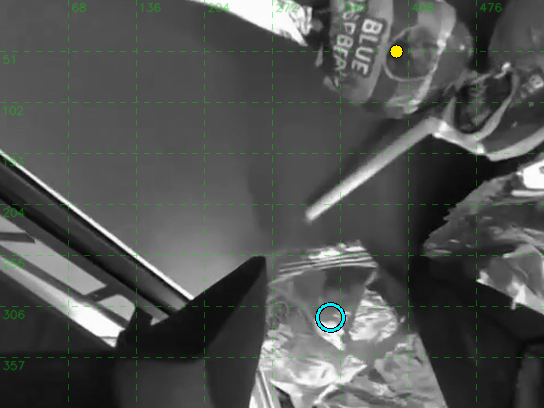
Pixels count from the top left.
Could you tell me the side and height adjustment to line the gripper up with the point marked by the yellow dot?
Right: 0.4 cm / up: 5.8 cm
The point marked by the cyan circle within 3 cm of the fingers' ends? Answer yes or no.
Yes
